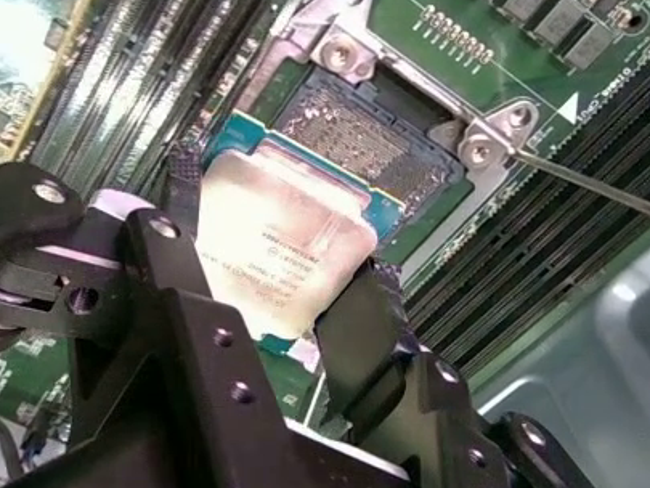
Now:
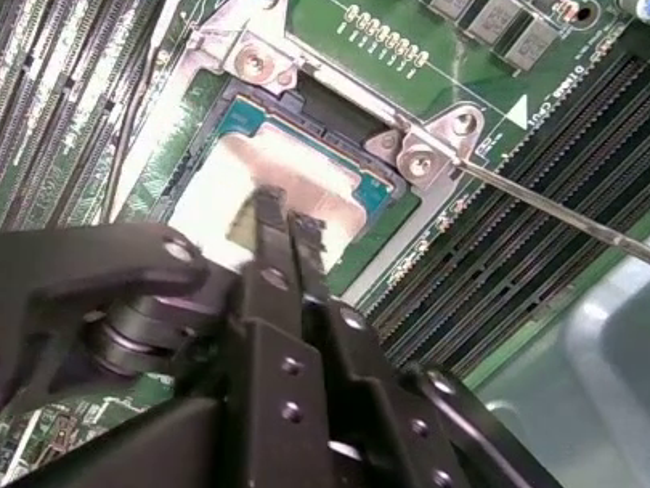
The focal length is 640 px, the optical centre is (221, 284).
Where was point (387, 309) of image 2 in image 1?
[434, 287]
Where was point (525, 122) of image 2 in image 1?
[574, 118]
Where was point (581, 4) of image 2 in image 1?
[634, 12]
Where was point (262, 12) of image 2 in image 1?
[347, 7]
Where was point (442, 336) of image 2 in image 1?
[481, 314]
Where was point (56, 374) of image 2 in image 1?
on the gripper
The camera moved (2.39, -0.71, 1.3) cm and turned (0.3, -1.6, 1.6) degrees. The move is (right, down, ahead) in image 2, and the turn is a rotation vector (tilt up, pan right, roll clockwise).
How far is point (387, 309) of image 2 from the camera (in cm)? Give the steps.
Same point in image 1: (434, 287)
Lens distortion: small
With the camera's turn undone = (434, 287) rotated by (-0.3, 1.6, -1.6) degrees = (454, 284)
Disparity in x = 454 − 387 = 67 px
Pixels from centre = 454 − 221 = 233 px
Depth = (focal length × move right − pixels from centre × move ahead) / disparity = (640 × 2.39 − 233 × 1.3) / 67 = (1529.6 − 302.9) / 67 = 1226.7 / 67 = 18.3 cm
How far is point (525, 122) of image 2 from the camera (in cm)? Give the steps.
Same point in image 1: (574, 118)
Lens distortion: small
With the camera's turn undone = (574, 118) rotated by (-0.3, 1.6, -1.6) degrees = (592, 109)
Disparity in x = 592 − 525 = 67 px
Pixels from centre = 592 − 221 = 371 px
Depth = (focal length × move right − pixels from centre × move ahead) / disparity = (640 × 2.39 − 371 × 1.3) / 67 = (1529.6 − 482.3) / 67 = 1047.3 / 67 = 15.6 cm
